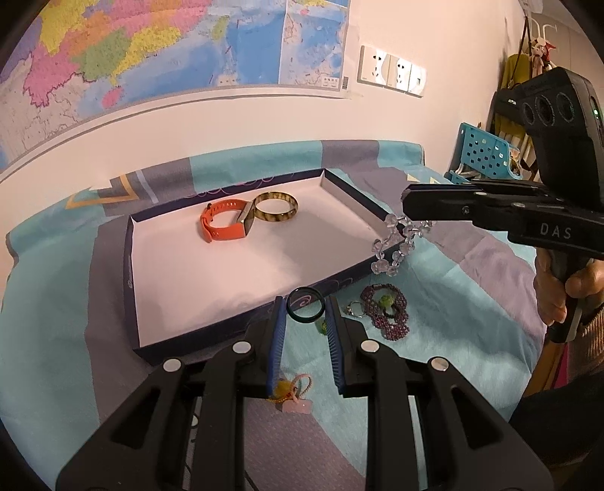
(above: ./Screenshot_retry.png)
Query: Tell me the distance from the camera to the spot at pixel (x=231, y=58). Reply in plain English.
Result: The spot at pixel (x=231, y=58) appears at a camera distance of 268 mm.
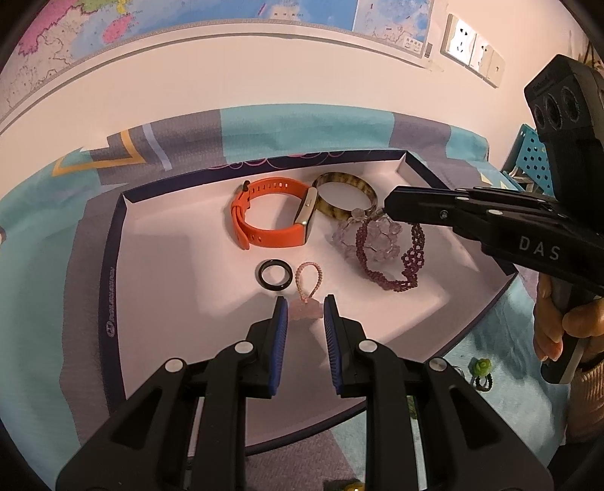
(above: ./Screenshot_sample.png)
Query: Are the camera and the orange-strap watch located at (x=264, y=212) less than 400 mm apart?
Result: yes
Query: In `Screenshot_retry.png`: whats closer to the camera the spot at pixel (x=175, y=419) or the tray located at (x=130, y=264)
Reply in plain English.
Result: Of the spot at pixel (x=175, y=419) and the tray located at (x=130, y=264), the lower depth value goes to the spot at pixel (x=175, y=419).
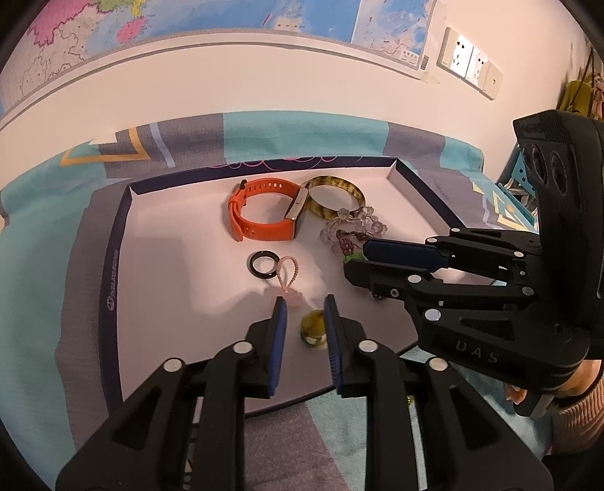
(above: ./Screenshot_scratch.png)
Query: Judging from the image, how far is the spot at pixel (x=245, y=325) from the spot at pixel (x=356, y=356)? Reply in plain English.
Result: The direct distance between the spot at pixel (x=245, y=325) and the spot at pixel (x=356, y=356) works out to 85 mm.
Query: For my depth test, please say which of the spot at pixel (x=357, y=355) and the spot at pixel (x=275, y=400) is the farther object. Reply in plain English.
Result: Checking the spot at pixel (x=357, y=355) against the spot at pixel (x=275, y=400), the farther from the camera turns out to be the spot at pixel (x=275, y=400).
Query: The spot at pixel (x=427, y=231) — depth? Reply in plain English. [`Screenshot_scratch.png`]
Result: The spot at pixel (x=427, y=231) is at a depth of 227 mm.
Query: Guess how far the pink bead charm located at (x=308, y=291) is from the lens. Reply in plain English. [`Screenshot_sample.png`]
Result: The depth at the pink bead charm located at (x=308, y=291) is 149 mm.
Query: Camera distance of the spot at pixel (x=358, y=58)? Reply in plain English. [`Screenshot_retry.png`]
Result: Seen from the camera, the spot at pixel (x=358, y=58) lies at a depth of 357 mm.
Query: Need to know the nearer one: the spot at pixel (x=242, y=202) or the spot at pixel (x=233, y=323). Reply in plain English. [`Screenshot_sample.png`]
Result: From the camera's viewpoint, the closer of the spot at pixel (x=242, y=202) and the spot at pixel (x=233, y=323) is the spot at pixel (x=233, y=323).
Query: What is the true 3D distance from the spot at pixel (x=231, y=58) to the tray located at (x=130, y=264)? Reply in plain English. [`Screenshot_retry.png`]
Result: The spot at pixel (x=231, y=58) and the tray located at (x=130, y=264) sit about 332 mm from each other.
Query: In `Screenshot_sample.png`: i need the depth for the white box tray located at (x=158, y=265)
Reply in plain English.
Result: The distance between the camera and the white box tray located at (x=158, y=265) comes out to 146 mm.
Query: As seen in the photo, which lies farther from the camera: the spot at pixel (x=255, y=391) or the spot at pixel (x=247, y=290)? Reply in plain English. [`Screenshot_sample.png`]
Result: Of the spot at pixel (x=255, y=391) and the spot at pixel (x=247, y=290), the one sitting further away is the spot at pixel (x=247, y=290).
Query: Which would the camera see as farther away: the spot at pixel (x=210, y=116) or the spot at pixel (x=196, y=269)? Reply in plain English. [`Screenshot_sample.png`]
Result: Between the spot at pixel (x=210, y=116) and the spot at pixel (x=196, y=269), the more distant from the lens is the spot at pixel (x=210, y=116).
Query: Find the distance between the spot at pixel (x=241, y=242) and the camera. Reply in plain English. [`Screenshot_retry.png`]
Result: In camera coordinates, the spot at pixel (x=241, y=242) has a depth of 263 mm.
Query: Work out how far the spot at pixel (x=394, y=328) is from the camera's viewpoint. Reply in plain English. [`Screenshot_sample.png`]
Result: The estimated depth of the spot at pixel (x=394, y=328) from the camera is 140 mm.
